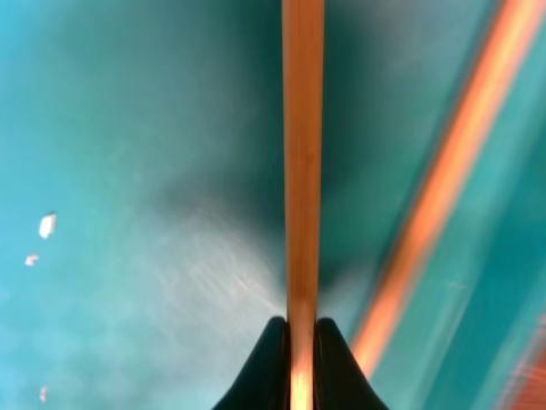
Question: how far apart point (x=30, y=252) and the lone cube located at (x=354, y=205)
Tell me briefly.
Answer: I can't tell, because I don't see any lone cube.

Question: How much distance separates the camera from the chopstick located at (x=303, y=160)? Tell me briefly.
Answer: It's about 86 mm away.

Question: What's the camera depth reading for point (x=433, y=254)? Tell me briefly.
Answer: Estimated at 96 mm.

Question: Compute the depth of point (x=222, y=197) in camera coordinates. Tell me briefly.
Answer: Looks like 95 mm.

